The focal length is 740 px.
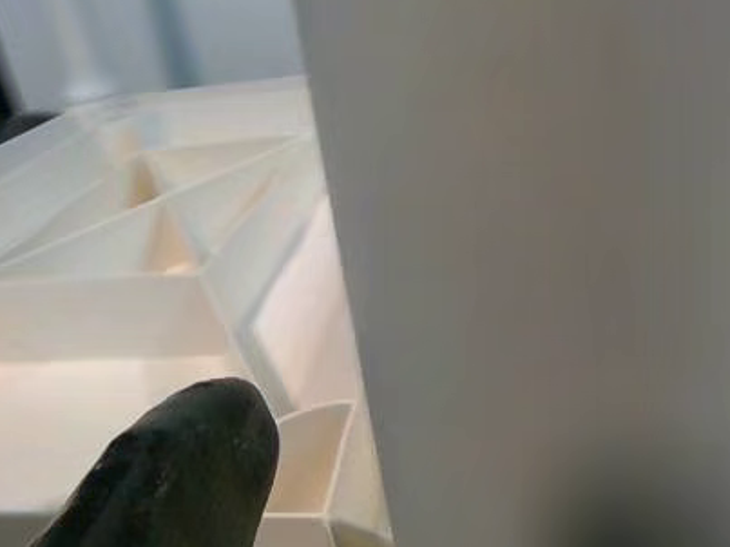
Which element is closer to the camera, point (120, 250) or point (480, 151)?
point (480, 151)

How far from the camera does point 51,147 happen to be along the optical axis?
34.3 centimetres

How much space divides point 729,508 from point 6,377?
0.895 ft

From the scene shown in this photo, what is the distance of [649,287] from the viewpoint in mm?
55

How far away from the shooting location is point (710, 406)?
0.188 feet

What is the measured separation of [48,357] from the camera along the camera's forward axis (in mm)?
278

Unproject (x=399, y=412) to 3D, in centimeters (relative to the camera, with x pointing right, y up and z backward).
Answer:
(0.3, -1.2, -6.4)

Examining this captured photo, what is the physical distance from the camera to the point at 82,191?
0.340m

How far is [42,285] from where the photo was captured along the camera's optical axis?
262 mm

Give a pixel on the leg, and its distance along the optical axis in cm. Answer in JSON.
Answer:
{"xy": [580, 278], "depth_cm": 5.5}

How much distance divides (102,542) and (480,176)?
0.044 meters

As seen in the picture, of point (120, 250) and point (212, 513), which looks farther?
point (120, 250)

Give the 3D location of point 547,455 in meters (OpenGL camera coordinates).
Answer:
(0.015, -0.015, -0.060)

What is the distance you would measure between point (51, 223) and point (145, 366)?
7.0 cm

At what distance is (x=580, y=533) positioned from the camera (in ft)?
0.201

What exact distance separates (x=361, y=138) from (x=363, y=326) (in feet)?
0.053

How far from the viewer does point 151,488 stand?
69 mm

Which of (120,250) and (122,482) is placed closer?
(122,482)
